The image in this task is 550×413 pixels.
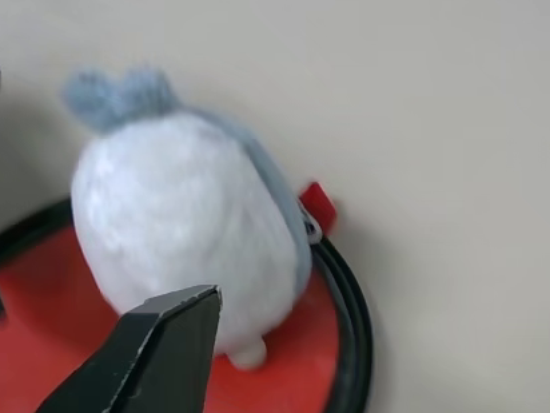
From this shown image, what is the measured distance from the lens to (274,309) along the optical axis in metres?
0.172

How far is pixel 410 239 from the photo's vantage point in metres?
0.235

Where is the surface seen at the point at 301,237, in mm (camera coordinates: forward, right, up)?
(180, 9, -11)

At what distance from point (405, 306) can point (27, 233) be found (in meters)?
0.165

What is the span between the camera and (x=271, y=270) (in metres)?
0.168

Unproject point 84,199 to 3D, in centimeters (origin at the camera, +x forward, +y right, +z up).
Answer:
(16.6, -5.7, 0.2)

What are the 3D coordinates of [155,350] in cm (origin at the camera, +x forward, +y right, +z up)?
(7.1, -1.6, -1.9)

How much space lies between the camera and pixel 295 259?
17.5 cm

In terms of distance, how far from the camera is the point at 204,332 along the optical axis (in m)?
0.094

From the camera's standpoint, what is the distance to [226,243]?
15.9cm

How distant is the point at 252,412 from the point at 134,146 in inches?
3.90

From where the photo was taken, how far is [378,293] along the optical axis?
22.1cm

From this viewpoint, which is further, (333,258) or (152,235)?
(333,258)

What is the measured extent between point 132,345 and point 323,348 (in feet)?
0.441

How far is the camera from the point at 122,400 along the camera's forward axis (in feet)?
0.208

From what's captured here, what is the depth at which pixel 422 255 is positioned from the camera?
23.0cm

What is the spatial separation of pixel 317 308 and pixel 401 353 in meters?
0.039

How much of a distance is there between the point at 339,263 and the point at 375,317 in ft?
0.090
